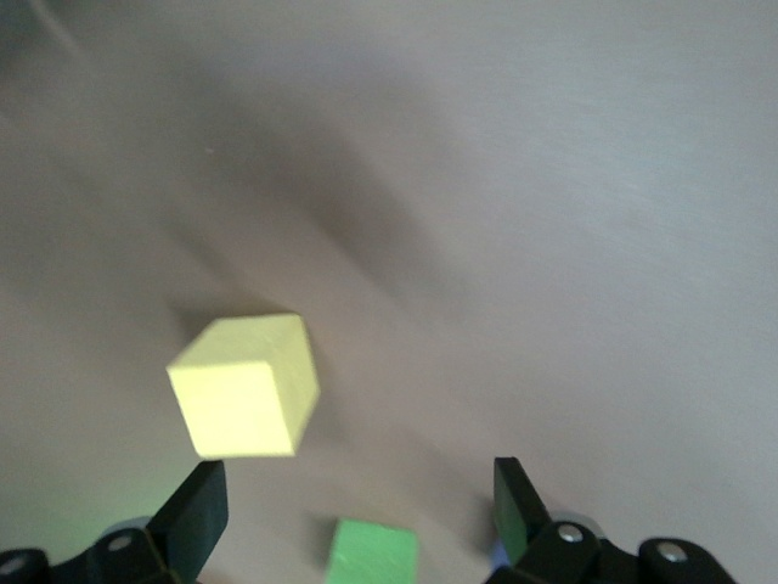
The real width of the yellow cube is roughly 8.6 centimetres.
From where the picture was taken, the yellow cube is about 24.3 centimetres away.
